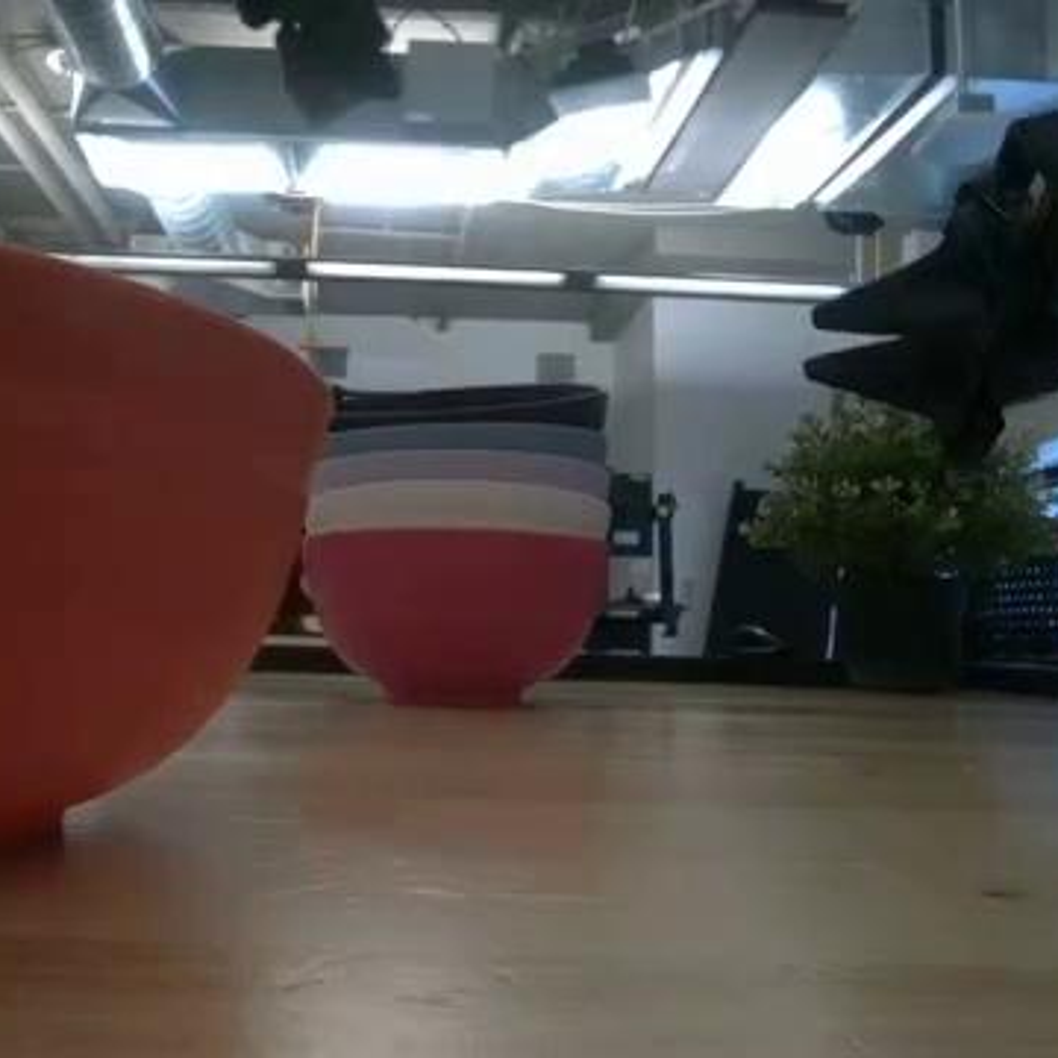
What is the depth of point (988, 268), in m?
0.409
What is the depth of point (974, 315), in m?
0.412
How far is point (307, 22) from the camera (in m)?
0.497
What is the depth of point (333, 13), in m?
0.433
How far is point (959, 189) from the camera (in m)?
0.475
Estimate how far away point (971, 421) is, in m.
0.508
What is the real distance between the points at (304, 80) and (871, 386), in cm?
32.7
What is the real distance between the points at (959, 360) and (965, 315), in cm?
7.0
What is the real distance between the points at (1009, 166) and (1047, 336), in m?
0.077
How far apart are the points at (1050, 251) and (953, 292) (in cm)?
5.2
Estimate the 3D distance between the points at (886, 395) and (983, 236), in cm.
8.5
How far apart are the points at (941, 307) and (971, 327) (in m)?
0.016
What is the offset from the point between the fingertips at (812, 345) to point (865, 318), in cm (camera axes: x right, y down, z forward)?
1.1, -0.6, -3.1
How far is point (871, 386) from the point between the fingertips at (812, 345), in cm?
3.6
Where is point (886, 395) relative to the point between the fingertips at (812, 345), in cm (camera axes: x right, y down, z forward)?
3.7, 2.4, 0.3
